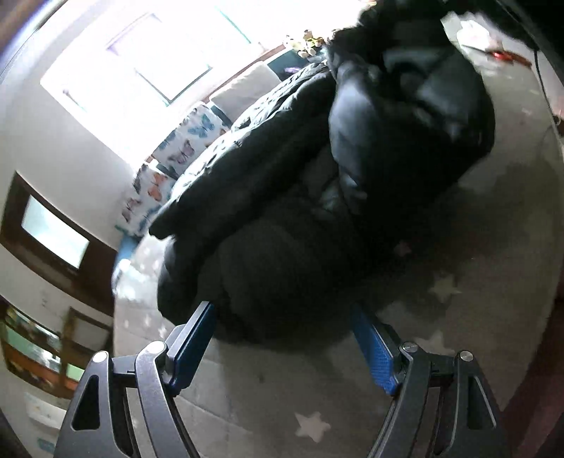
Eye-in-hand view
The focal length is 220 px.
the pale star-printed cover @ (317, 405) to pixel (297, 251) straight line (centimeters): 9.6
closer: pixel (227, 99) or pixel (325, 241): pixel (325, 241)
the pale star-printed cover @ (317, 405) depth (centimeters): 10.1
